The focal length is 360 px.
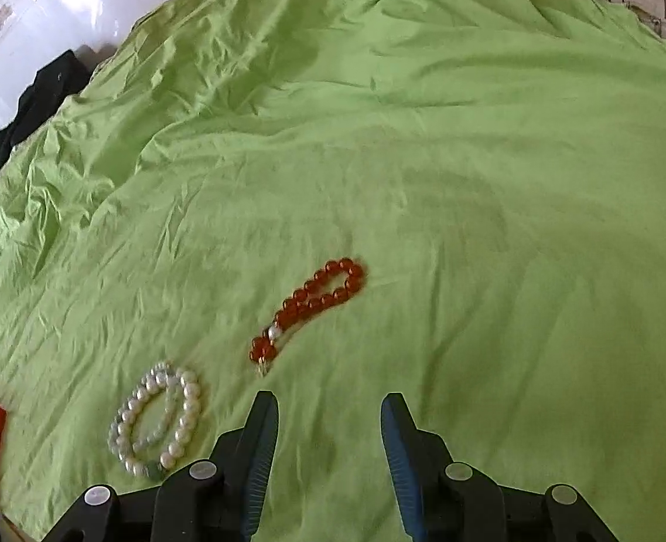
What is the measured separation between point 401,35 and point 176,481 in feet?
1.076

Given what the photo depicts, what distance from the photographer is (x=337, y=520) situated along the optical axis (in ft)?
0.374

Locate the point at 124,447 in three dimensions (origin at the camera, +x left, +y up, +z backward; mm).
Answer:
(129, -105, -175)

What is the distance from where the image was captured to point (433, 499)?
0.218 ft

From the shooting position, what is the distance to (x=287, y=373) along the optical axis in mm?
169

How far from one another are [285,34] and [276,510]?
16.32 inches

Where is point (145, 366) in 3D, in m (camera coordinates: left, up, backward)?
(0.126, -0.061, -0.211)

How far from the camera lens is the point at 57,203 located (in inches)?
17.12

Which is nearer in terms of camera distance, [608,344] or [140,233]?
[608,344]

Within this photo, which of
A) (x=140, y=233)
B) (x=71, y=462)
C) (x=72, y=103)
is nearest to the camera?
(x=71, y=462)

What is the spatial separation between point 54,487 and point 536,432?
1.019 ft

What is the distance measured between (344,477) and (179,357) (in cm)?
13.3

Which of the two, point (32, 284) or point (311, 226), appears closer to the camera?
point (311, 226)

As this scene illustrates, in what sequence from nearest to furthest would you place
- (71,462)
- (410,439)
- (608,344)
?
(410,439) → (608,344) → (71,462)

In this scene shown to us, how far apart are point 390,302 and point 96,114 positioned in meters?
0.481

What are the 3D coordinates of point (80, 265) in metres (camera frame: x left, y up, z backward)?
(0.299, 0.015, -0.353)

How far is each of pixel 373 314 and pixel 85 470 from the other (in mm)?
217

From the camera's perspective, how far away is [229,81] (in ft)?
1.133

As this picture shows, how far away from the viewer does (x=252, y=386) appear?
0.174 meters

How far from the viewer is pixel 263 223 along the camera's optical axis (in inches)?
9.96

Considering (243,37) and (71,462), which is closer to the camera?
(71,462)

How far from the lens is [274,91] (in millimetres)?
356

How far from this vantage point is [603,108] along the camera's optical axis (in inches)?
6.70
